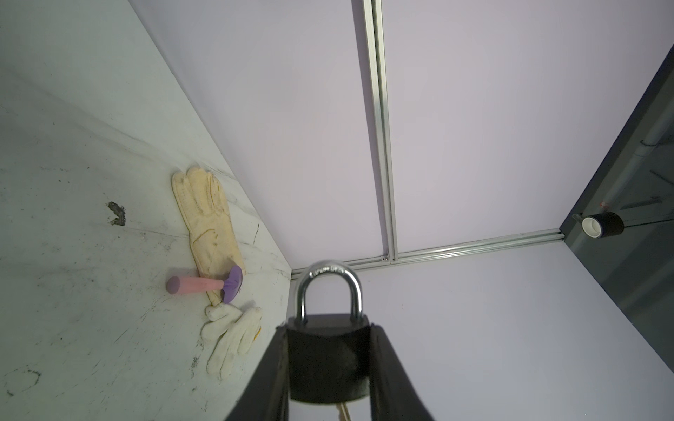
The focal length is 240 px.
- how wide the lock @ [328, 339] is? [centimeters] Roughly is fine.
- around 3 centimeters
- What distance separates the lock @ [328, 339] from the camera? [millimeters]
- around 89 millimeters
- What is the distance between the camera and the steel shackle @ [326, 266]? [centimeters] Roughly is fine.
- around 9 centimeters
